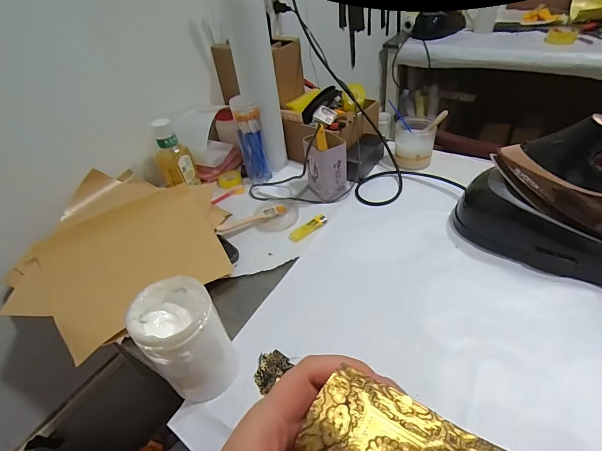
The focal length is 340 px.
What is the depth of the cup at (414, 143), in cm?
75.3
